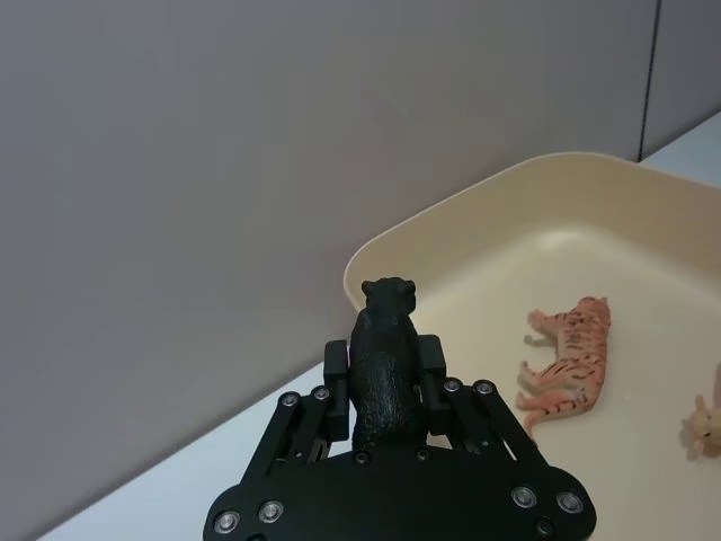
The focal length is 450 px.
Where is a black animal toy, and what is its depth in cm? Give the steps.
Position in the image: (385, 321)
Edge pixels: (350, 364), (418, 361)
Apparent size = √((418 - 350)² + (364 - 361)²) = 68 px
Physical size ≈ 2.5 cm
Distance = focal length × physical size / apparent size = 450 × 2.5 / 68 = 16.5 cm
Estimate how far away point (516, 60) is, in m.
0.342
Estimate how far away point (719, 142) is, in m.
0.506
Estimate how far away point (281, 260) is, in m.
0.310
